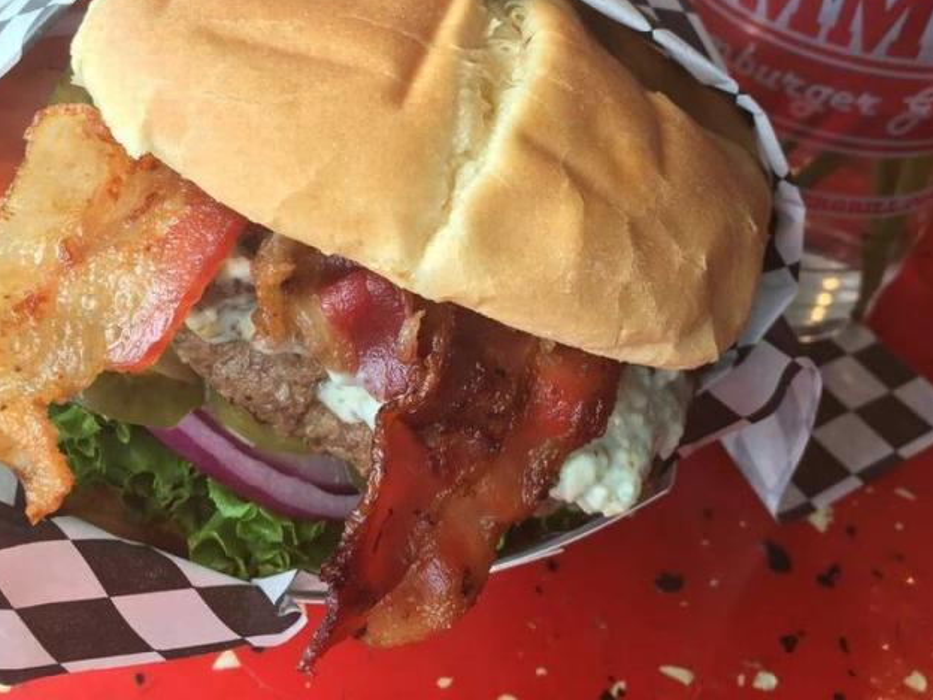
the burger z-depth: 30.3 centimeters
